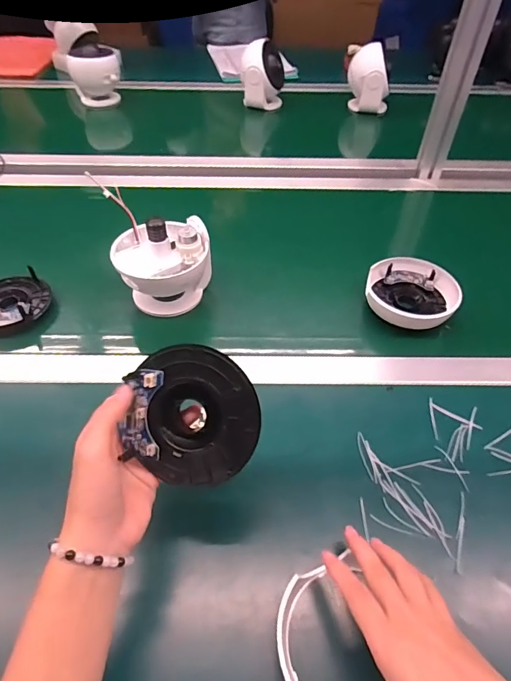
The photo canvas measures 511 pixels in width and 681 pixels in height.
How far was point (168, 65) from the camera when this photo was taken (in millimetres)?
1400

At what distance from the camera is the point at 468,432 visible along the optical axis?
442mm

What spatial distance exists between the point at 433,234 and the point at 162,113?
46.58 inches

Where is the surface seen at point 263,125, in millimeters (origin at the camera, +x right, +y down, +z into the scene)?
(21, -553, 1093)

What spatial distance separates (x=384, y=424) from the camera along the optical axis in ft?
1.468

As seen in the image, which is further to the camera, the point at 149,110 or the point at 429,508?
the point at 149,110

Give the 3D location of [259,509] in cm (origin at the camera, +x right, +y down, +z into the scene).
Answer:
(0.3, 15.6, 39.1)

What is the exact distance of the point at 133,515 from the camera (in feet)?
0.933

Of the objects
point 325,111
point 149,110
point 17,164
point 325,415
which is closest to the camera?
point 325,415

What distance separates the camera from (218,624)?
326mm

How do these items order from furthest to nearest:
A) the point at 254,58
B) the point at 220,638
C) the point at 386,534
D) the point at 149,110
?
the point at 149,110 > the point at 254,58 > the point at 386,534 > the point at 220,638

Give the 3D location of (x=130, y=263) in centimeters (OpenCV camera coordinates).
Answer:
(-15.0, -9.2, 51.1)

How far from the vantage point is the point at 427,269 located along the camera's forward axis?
0.574 meters

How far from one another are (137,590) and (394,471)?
251mm

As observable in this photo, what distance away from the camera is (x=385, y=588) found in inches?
11.73

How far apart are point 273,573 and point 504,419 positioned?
0.291 meters

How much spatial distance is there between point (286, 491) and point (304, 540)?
0.046 meters

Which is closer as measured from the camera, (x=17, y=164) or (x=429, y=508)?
(x=429, y=508)

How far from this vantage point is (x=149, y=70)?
1.374 meters

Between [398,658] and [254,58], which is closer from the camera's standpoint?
[398,658]

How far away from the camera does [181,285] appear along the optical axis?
52.5cm

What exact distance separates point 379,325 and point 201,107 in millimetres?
1381

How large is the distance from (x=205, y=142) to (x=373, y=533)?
5.334ft
